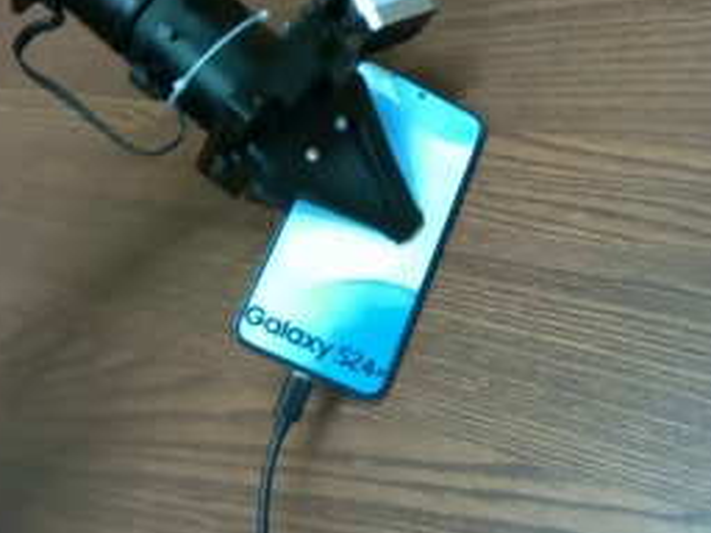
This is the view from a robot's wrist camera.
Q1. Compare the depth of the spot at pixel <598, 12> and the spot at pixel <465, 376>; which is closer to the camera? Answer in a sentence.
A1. Comparing how far the spot at pixel <598, 12> and the spot at pixel <465, 376> are from the camera, the nearer is the spot at pixel <465, 376>.

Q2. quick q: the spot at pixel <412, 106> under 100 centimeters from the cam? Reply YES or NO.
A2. YES.

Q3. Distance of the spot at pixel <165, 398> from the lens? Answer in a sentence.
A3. The depth at the spot at pixel <165, 398> is 48.3 centimeters.

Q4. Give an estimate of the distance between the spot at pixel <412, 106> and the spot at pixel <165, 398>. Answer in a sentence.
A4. The segment joining the spot at pixel <412, 106> and the spot at pixel <165, 398> has a length of 19.9 centimeters.

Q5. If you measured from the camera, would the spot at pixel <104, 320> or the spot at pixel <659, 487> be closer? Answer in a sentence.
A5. Looking at the spot at pixel <104, 320> and the spot at pixel <659, 487>, what sits nearer the lens is the spot at pixel <659, 487>.

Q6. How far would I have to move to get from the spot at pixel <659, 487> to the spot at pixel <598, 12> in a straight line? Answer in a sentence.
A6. The segment joining the spot at pixel <659, 487> and the spot at pixel <598, 12> has a length of 25.8 centimeters.

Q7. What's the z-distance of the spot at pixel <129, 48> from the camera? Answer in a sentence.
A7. The spot at pixel <129, 48> appears at a camera distance of 40.3 centimeters.

